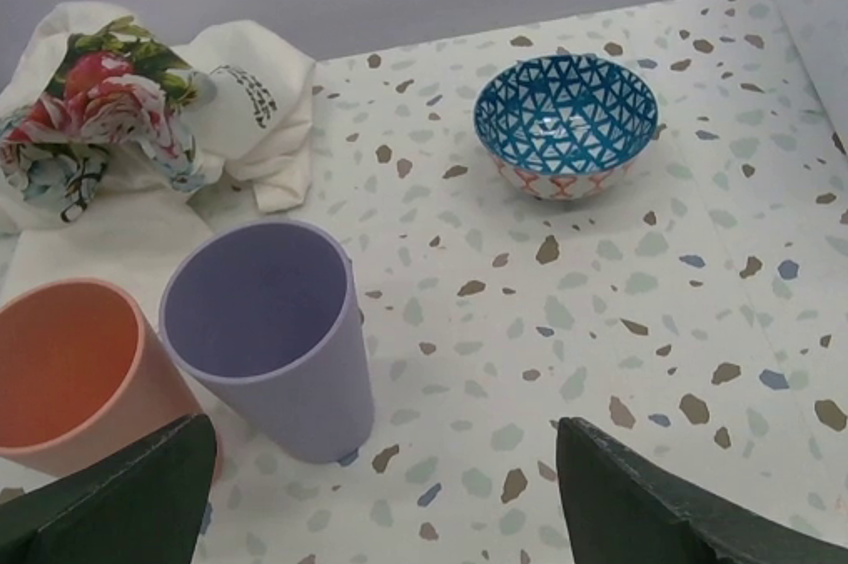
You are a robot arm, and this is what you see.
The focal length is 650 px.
Q1. If this photo were printed on thin paper and viewed from the back against a light, which side would the orange cup at (65, 379) be on, right or left?
A1. Right.

Q2. To shift a digital zoom from framing the purple cup at (259, 309) to framing the orange cup at (65, 379), which horizontal direction must the view pan in the image, left or right?
A2. Left.

Q3. To move the small bowl at (566, 122) toward the frame edge it is already nearest, should the wrist yaw right or left?
A3. Left.

